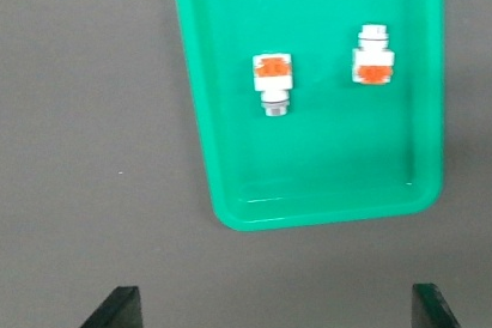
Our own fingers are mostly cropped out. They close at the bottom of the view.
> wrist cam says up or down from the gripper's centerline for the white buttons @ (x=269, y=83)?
up
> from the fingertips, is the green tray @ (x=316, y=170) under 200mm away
no
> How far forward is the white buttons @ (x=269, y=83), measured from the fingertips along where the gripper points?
around 331mm
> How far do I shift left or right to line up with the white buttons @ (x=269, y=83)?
left: 30mm
